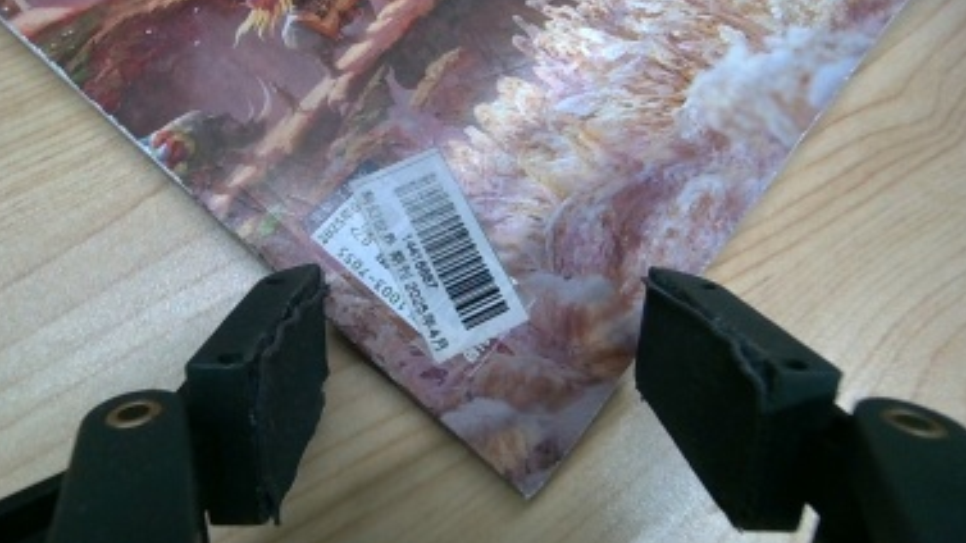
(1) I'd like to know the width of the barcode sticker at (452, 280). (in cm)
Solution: 1.9cm.
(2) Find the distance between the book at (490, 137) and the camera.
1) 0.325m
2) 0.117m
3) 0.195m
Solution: 2) 0.117m
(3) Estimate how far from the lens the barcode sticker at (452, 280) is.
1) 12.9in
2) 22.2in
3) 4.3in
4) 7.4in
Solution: 3) 4.3in
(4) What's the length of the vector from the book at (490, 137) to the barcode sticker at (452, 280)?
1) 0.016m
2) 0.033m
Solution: 2) 0.033m
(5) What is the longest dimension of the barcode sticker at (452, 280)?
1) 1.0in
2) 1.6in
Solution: 2) 1.6in
